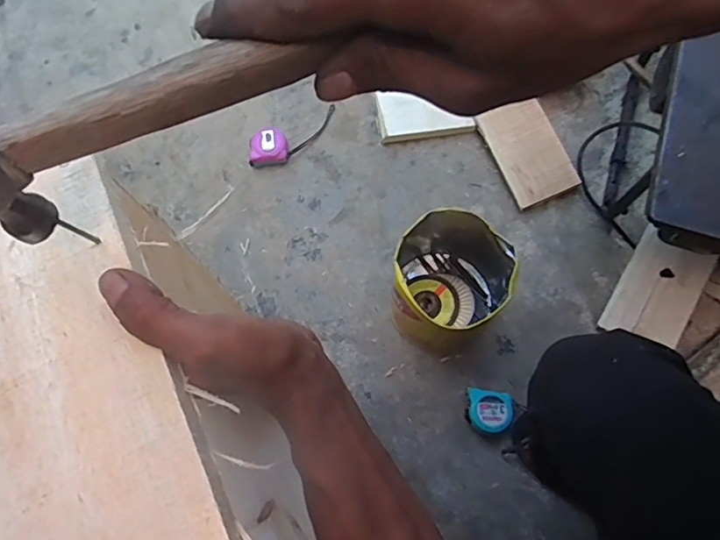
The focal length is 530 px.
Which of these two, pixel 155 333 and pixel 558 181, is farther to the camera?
pixel 558 181

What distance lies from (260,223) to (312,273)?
0.120 m

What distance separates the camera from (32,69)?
3.082ft

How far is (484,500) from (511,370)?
0.174 meters

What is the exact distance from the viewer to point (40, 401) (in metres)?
0.265

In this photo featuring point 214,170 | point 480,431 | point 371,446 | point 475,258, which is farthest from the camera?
point 214,170

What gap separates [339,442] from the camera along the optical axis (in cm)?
30.4

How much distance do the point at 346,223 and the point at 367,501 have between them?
0.558 metres

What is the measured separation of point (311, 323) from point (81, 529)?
1.748ft

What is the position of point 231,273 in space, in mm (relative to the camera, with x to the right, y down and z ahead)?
(-195, 5, 806)

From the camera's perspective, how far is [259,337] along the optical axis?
0.905 ft

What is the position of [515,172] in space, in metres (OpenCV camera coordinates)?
(0.239, -0.151, 0.820)

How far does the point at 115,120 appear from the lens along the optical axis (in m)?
0.205

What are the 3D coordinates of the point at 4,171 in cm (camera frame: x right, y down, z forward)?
(-13.8, -3.8, 20.7)

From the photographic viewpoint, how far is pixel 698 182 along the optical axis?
1.828 ft

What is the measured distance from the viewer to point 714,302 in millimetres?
737

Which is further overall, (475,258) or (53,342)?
(475,258)

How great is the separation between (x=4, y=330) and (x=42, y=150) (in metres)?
0.125

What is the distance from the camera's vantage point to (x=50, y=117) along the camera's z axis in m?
0.201

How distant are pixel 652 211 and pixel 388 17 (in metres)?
0.477

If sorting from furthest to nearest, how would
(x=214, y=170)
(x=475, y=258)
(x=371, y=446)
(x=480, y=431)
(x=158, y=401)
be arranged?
(x=214, y=170)
(x=475, y=258)
(x=480, y=431)
(x=371, y=446)
(x=158, y=401)

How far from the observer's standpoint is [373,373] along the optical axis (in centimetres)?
74.8

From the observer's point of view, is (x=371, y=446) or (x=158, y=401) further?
(x=371, y=446)
